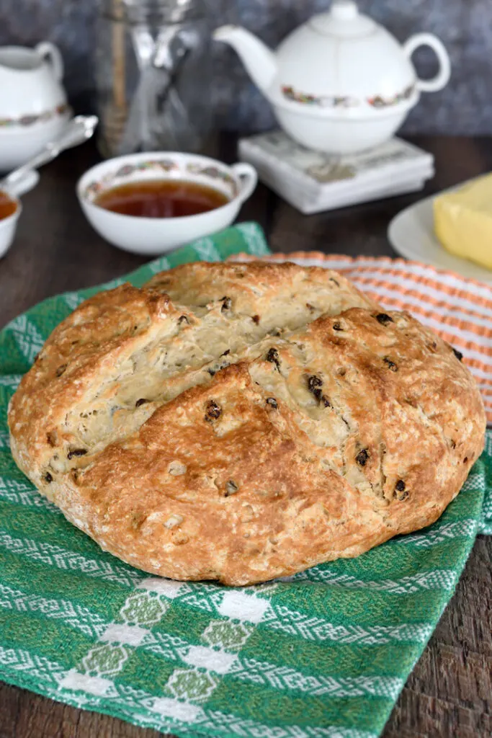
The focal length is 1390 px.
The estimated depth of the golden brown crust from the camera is 66.1 centimeters.
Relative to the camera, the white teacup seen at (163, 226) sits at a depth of 86.5 centimeters.
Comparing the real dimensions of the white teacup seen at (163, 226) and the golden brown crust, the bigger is the golden brown crust.
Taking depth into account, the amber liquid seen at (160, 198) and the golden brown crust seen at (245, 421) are 28.5 centimeters apart.
